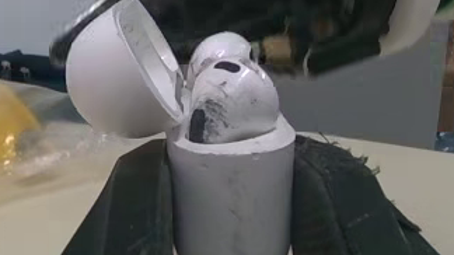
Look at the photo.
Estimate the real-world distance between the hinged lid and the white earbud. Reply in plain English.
Best guess: 2 cm.

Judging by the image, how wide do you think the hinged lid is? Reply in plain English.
It's about 2 cm across.

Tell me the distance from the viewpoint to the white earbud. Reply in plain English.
8 cm or so.

